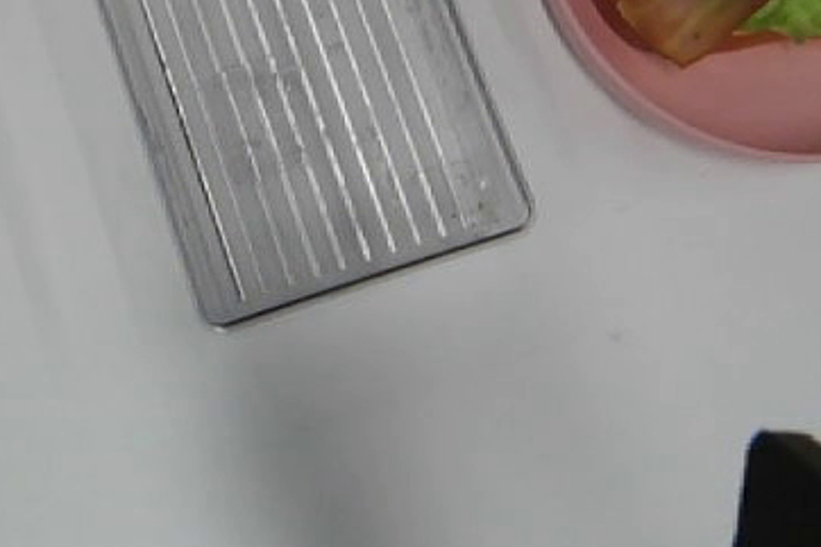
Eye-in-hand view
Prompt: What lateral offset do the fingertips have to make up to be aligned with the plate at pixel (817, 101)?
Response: Right by 20.7 cm.

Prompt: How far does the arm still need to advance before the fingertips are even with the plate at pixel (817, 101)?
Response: Roughly 36.7 cm.

